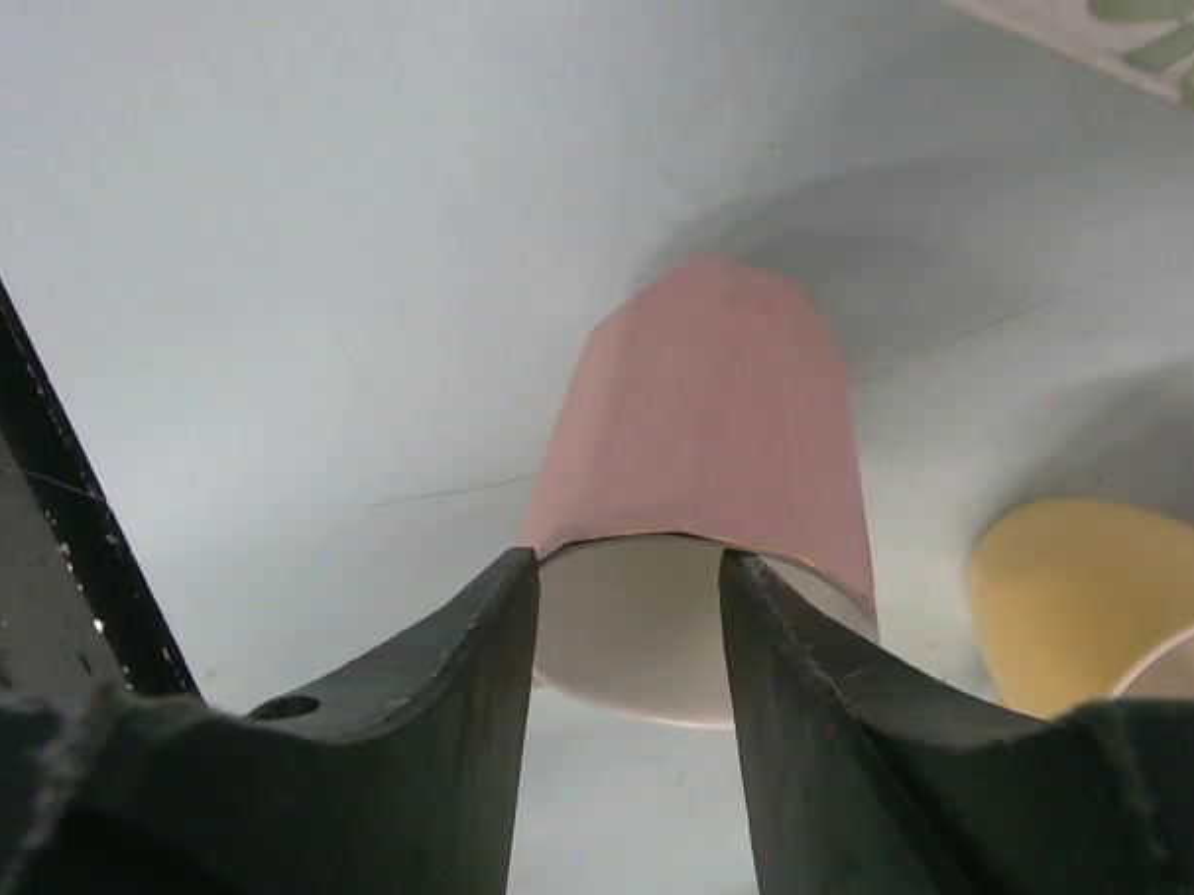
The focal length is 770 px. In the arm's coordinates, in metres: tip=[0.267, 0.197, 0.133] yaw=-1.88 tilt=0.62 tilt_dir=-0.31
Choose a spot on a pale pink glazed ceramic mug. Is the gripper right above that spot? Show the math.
Pale pink glazed ceramic mug: pixel (701, 441)
Spot straight below the gripper: (628, 536)
Error right in the picture ≈ 0.015 m
Error up in the picture ≈ 0.022 m
Picture right, in the arm's axes = (cos(yaw), sin(yaw)) = (cos(-1.88), sin(-1.88)) = (-0.304, -0.953)
Picture up, in the arm's axes = (-sin(yaw), cos(yaw)) = (0.953, -0.304)
Move = error right · picture right + error up · picture up = 0.015 · (-0.304, -0.953) + 0.022 · (0.953, -0.304) = (0.016, -0.021) m
Target = tip + move = (0.267, 0.197) + (0.016, -0.021) = (0.283, 0.176) m
Distance to move = √(0.016² + (-0.021)²) = 0.026 m
Lined up (within 0.02 m)? 0.026 ≥ 0.02, so no
